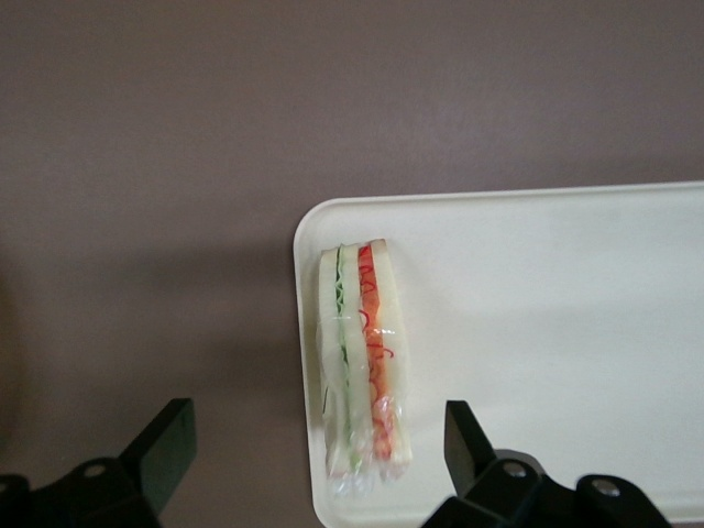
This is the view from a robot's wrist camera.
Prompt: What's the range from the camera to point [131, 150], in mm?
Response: 290

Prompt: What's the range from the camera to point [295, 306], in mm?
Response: 310

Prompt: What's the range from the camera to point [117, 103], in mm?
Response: 285

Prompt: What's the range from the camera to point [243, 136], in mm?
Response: 289

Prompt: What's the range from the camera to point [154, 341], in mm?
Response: 314

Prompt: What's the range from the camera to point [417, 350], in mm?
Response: 314

